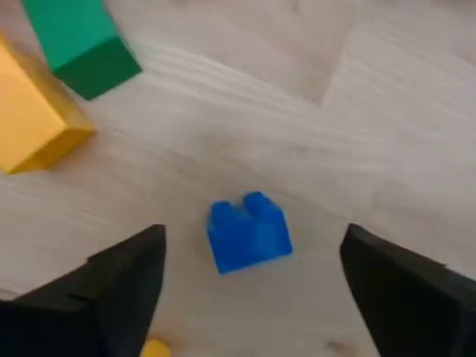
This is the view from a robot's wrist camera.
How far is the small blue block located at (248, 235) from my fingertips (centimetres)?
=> 1.8
